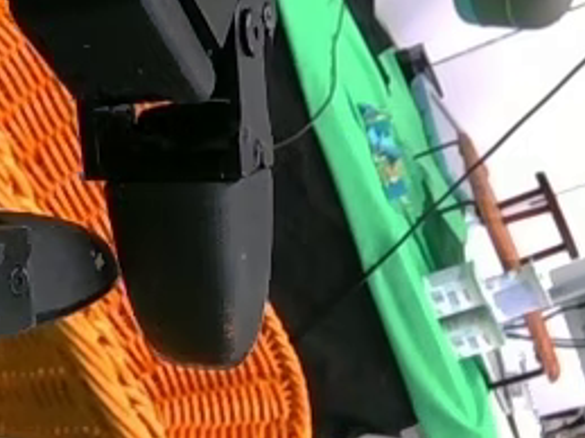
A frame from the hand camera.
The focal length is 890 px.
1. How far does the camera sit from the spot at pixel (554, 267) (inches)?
65.9 inches
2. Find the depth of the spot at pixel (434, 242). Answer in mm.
1173 millimetres
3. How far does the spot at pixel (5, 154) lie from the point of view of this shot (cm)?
27.8 centimetres
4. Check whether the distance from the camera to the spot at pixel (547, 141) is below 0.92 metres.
nope
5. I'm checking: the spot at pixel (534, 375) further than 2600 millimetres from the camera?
nope
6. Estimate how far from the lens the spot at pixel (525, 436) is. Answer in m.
1.664 metres
